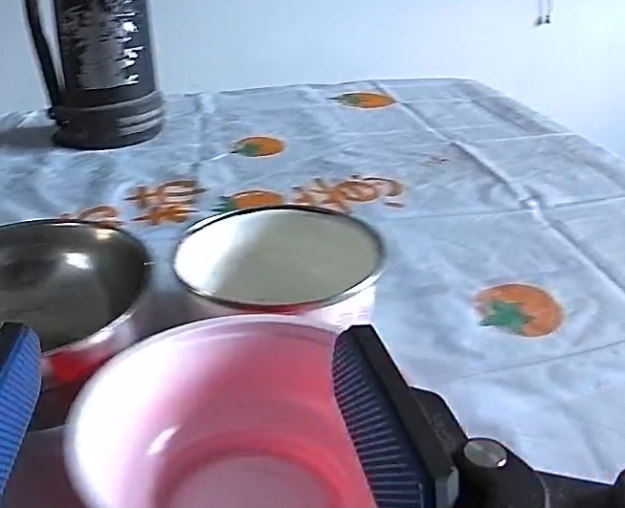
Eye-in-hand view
From where this photo was taken, how far away is pixel (597, 474)?
216 mm.

Please tell me whether pixel (597, 351) or pixel (10, 495) is farther from the camera.
Pixel (597, 351).

Camera distance of pixel (489, 45)?
1926 mm.

I need to know which is nearer the camera, pixel (126, 6) or pixel (400, 415).
Pixel (400, 415).

how far is pixel (400, 415) from pixel (126, 6) in real life
567 mm.

Give me the direct distance from pixel (597, 351) to pixel (597, 474).
87 mm.

